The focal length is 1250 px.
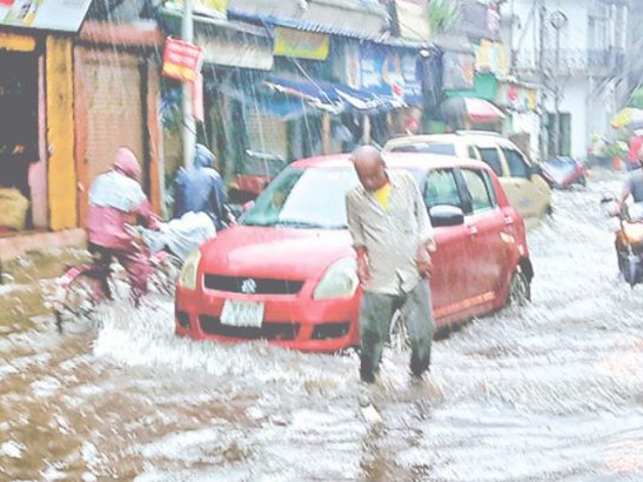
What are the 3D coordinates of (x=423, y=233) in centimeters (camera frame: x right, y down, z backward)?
(65, -5, -803)

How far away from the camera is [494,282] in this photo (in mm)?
11096

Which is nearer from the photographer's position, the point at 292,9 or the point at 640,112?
the point at 292,9

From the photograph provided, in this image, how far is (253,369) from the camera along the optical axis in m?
8.66

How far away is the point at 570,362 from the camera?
378 inches

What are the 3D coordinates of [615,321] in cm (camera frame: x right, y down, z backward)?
(267, 74, -1160)

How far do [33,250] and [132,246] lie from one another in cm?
656

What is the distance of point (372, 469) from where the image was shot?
6.47 m

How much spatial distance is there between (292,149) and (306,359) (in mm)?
19330

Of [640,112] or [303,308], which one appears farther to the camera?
[640,112]

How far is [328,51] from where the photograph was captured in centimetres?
2790

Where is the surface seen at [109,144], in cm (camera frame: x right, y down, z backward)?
(-349, -160, -2043)

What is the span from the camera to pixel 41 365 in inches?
367

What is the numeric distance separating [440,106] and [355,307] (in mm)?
28072

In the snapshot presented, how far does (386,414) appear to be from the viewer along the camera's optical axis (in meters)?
7.66

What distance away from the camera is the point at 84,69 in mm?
19545

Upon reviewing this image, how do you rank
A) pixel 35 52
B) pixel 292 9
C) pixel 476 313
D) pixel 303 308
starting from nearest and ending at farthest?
1. pixel 303 308
2. pixel 476 313
3. pixel 35 52
4. pixel 292 9

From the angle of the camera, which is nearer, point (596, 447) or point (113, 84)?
point (596, 447)

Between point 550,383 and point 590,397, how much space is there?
0.52 meters

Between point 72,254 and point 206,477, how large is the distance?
10.9 m

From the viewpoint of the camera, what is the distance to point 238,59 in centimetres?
2333

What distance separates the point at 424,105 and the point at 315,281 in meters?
27.2

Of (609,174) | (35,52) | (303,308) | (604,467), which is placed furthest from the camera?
(609,174)
